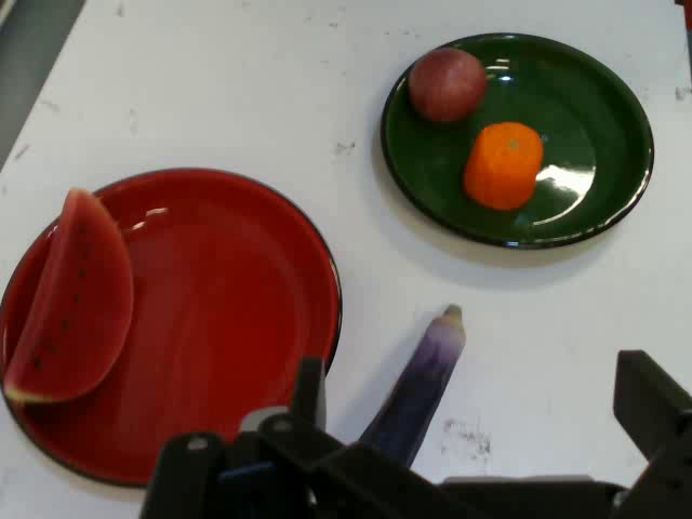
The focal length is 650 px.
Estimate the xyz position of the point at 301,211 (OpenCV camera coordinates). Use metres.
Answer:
(-0.036, -0.037, 0.515)

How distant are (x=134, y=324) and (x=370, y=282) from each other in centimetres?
18.4

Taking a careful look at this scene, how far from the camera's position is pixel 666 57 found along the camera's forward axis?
632 millimetres

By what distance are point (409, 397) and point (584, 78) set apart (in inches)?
13.76

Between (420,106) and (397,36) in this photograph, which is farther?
(397,36)

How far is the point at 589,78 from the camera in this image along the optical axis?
595 millimetres

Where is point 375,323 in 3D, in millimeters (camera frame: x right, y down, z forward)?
(22, 50, 503)

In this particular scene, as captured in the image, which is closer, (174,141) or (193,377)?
(193,377)

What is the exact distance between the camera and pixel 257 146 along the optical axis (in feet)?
1.923

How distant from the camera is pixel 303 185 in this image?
56.6 centimetres

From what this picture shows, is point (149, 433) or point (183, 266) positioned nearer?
point (149, 433)

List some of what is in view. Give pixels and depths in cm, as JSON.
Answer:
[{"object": "green plate", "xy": [584, 120], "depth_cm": 59.2}, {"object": "red plate", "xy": [228, 325], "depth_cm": 49.8}, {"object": "eggplant", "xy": [416, 390], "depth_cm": 43.9}]

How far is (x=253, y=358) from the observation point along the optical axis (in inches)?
19.12

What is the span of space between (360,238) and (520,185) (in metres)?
0.135

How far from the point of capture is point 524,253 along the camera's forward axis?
20.92 inches

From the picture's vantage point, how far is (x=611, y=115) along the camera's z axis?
1.910 feet

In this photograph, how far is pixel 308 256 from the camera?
504mm

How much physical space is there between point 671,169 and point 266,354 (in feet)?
1.249
